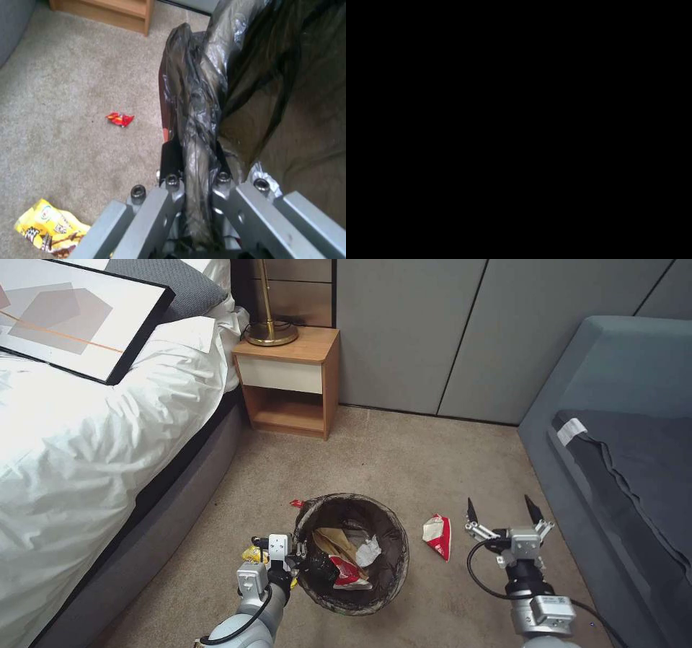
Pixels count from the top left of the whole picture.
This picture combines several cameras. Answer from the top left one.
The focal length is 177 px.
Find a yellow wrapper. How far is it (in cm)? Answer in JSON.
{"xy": [50, 229], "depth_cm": 35.6}
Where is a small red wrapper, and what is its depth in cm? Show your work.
Pixel: (120, 118)
Opposite edges: (105, 116), (131, 122)
Apparent size = sqrt((131 - 105)**2 + (122 - 116)**2) = 27 px
Real size ~ 7.4 cm
Depth = focal length * real size / apparent size = 177 * 7.4 / 27 = 48.5 cm
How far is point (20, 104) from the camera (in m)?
0.488
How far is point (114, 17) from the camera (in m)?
0.757
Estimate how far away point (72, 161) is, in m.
0.445
